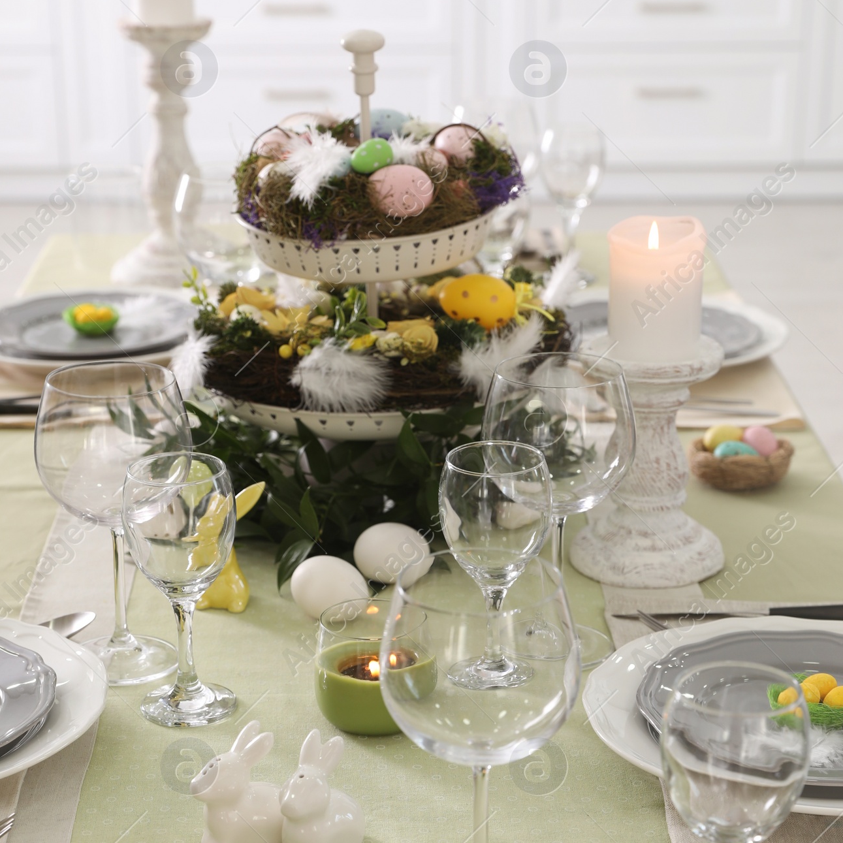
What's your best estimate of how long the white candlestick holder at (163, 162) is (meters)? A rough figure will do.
0.3 m
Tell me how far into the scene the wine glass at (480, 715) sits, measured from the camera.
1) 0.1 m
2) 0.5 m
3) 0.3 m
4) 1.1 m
4
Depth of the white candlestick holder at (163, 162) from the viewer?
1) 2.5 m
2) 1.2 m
1
